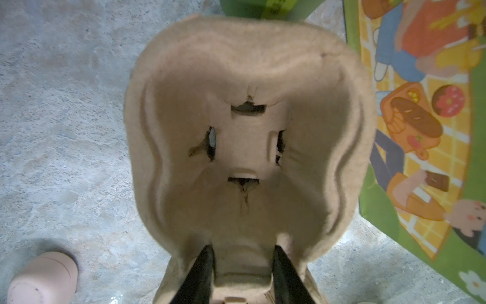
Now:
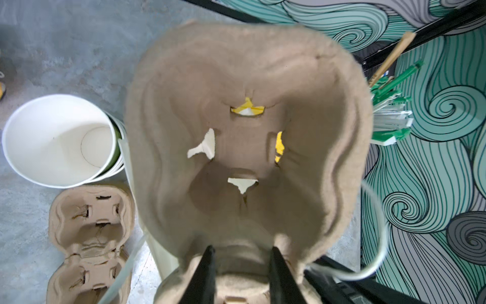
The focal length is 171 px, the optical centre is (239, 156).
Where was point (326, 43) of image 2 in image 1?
moved
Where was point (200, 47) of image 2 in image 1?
moved
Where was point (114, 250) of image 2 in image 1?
hidden
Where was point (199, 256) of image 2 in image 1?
moved
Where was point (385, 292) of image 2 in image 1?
moved
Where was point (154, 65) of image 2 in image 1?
moved
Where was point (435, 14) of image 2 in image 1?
out of view
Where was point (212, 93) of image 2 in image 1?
moved
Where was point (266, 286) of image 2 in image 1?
moved
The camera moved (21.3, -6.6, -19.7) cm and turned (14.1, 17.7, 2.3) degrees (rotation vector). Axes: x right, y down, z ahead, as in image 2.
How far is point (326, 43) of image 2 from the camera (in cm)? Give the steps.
Same point in image 1: it moved, so can't triangulate
Estimated depth ≈ 6.3 cm
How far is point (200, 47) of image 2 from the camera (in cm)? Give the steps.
Same point in image 1: it moved, so can't triangulate
Estimated depth ≈ 6.5 cm
